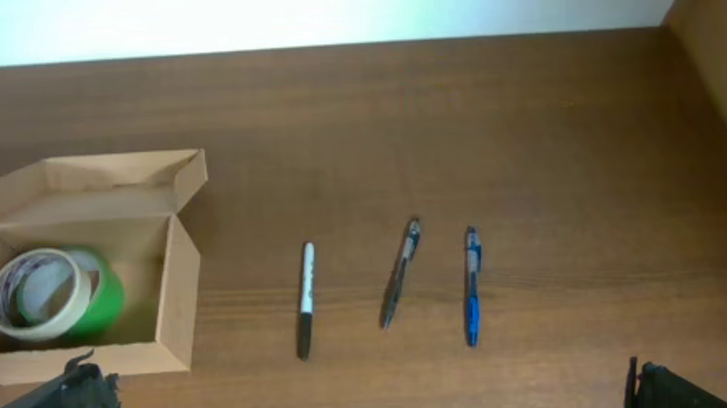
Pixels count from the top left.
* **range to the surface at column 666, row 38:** 82.3 cm
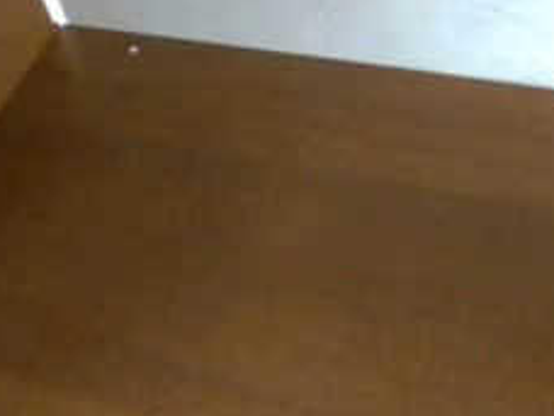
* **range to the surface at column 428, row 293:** 66.1 cm
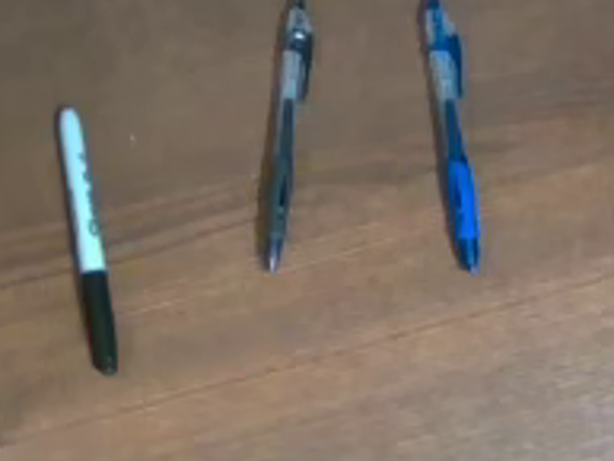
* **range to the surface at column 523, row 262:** 49.6 cm
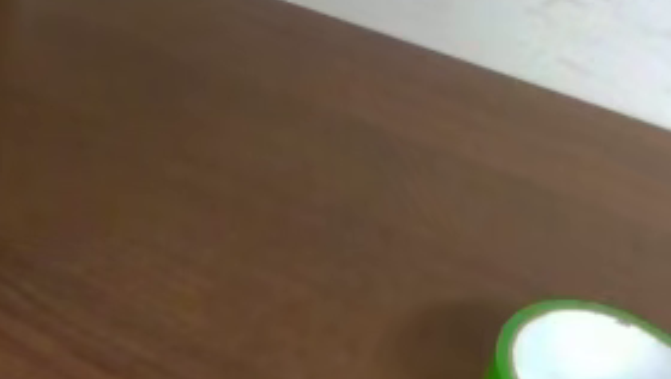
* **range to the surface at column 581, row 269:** 42.2 cm
